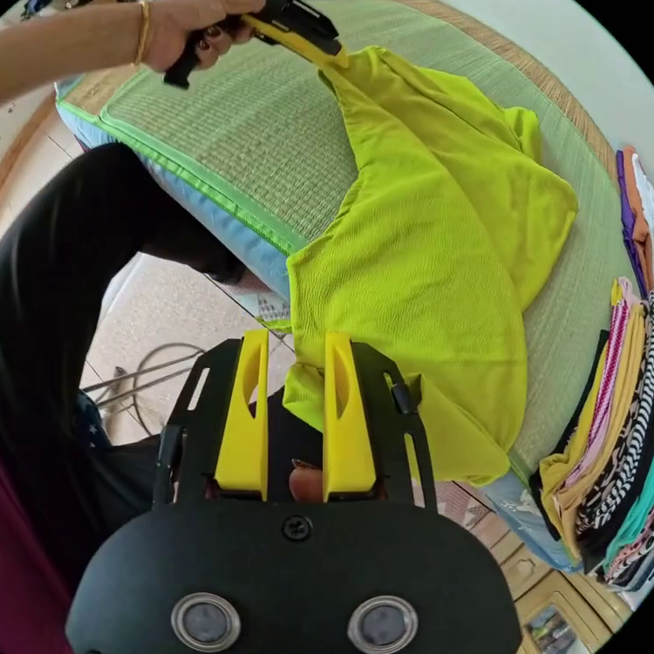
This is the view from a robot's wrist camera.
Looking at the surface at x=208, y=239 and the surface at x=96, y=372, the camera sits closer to the surface at x=208, y=239.
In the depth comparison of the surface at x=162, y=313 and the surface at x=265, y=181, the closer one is the surface at x=265, y=181.
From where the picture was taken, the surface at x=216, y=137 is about 0.224 m away.
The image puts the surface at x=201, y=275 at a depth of 0.776 m.
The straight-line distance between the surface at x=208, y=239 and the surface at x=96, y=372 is 0.867 m.
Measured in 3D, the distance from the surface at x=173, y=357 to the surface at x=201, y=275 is 0.319 m.
